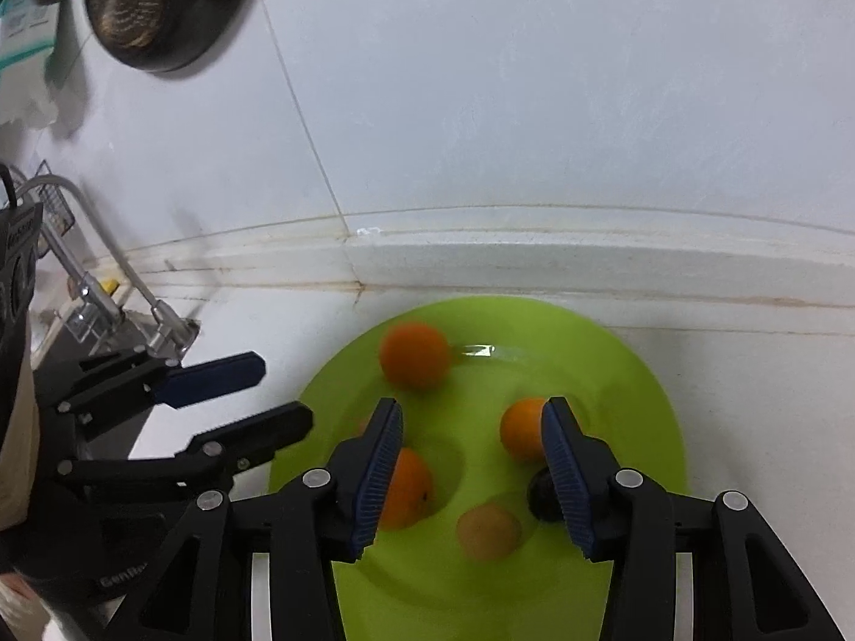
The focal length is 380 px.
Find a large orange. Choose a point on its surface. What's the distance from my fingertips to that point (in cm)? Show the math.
Where the fingertips would meet: at (474, 408), depth: about 12.9 cm
Large orange: at (413, 353), depth: about 20.6 cm
Ahead = object depth - fingertip depth = 20.6 - 12.9 = 7.7 cm
Right of the fingertips: about -3.3 cm
Down from the fingertips: about -1.0 cm
Total distance = sqrt(ahead^2 + right^2 + down^2) = sqrt(7.7^2 + (-3.3)^2 + (-1.0)^2) = 8.4 cm
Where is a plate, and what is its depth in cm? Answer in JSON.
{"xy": [423, 611], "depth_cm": 12.7}
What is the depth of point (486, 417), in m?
0.201
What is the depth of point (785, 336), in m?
0.196
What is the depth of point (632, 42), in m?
0.144
